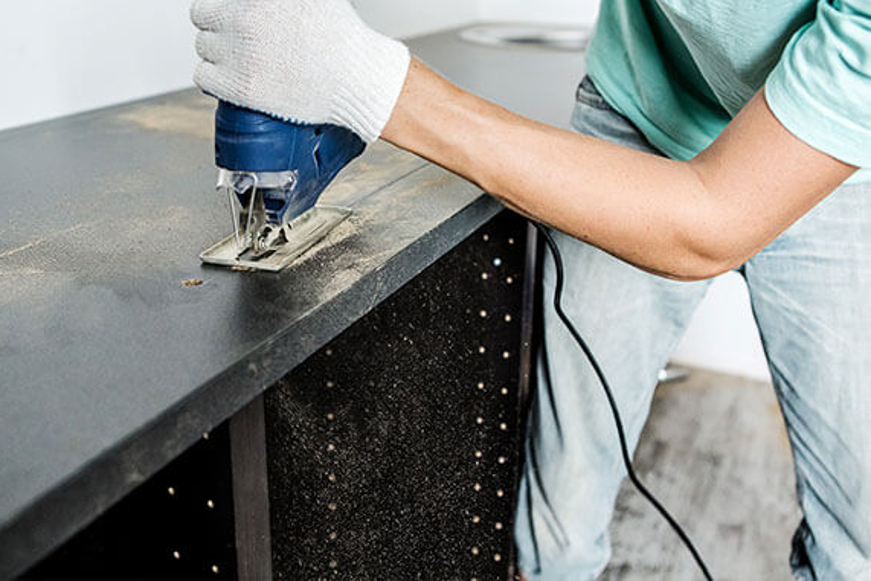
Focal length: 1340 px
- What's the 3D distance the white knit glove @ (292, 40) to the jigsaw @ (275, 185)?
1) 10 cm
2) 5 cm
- 1) 10 cm
